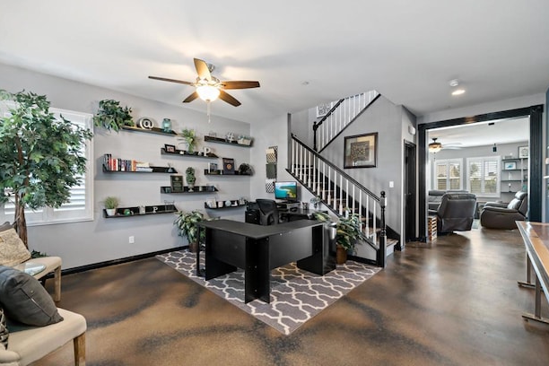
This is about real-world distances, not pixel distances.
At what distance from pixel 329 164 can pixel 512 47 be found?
2760 millimetres

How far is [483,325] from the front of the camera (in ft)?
7.36

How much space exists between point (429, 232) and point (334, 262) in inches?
120

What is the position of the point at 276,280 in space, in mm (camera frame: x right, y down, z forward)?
(29, 1305, 3261)

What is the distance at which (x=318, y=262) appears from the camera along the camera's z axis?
3.44 meters

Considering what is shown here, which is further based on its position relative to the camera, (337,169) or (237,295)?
(337,169)

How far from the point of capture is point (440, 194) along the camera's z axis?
7.99m

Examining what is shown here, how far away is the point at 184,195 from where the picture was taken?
4799 mm

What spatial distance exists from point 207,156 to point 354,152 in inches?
123

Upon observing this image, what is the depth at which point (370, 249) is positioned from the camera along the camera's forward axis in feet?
12.9

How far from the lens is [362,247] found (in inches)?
157

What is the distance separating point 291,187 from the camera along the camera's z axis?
5016mm

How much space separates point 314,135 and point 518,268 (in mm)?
4545

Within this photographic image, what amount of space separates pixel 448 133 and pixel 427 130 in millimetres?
2669

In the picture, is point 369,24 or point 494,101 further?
point 494,101

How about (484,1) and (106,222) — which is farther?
(106,222)

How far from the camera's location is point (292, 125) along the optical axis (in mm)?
6633

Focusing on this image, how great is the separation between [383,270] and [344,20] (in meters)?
3.26

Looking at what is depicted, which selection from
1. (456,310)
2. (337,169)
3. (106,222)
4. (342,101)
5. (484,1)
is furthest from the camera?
(342,101)

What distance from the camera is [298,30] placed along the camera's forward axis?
237cm

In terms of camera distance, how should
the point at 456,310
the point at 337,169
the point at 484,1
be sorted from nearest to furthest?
the point at 484,1 < the point at 456,310 < the point at 337,169

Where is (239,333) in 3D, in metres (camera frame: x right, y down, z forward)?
(-0.30, 1.32, 2.13)

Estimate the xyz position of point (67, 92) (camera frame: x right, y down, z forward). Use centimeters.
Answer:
(-298, -130, 349)
